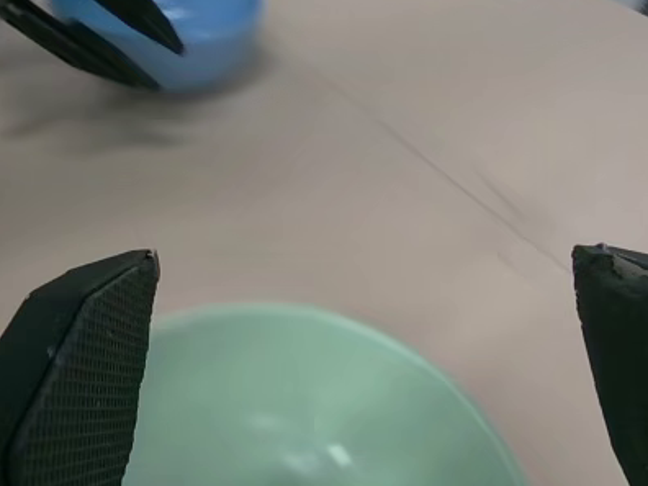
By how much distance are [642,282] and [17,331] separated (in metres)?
0.075

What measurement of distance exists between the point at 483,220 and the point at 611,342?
0.268 m

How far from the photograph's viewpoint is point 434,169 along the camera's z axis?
0.375 metres

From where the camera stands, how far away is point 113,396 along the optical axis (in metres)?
0.082

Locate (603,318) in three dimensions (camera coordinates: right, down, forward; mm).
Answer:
(39, 11, 93)

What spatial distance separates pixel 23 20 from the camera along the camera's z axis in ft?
0.933

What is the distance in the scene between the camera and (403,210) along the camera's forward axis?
1.137 feet

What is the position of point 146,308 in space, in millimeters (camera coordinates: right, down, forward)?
(-27, 10, 98)

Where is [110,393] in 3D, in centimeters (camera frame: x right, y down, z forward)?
(-2.7, 1.9, 8.1)

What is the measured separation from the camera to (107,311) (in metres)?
0.080

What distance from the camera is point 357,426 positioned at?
235 millimetres

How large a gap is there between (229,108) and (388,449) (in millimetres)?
224

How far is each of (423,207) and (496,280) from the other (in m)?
0.058

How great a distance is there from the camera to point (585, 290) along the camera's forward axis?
9.9 centimetres

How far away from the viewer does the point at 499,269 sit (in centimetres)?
32.7

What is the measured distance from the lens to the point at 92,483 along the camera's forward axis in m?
0.075
